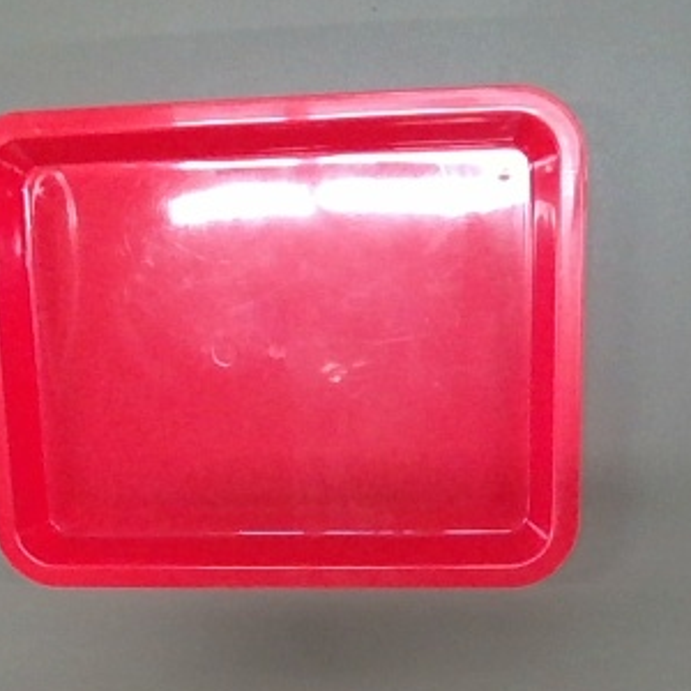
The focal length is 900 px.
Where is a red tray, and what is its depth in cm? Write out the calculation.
Pixel: (272, 342)
Opposite edges: (275, 97), (275, 588)
Apparent size = 588 - 97 = 491 px
Actual size ~ 26.7 cm
Distance from the camera = focal length * actual size / apparent size = 900 * 26.7 / 491 = 48.9 cm
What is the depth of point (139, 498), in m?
0.541
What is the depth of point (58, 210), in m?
0.508
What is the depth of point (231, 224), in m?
0.501
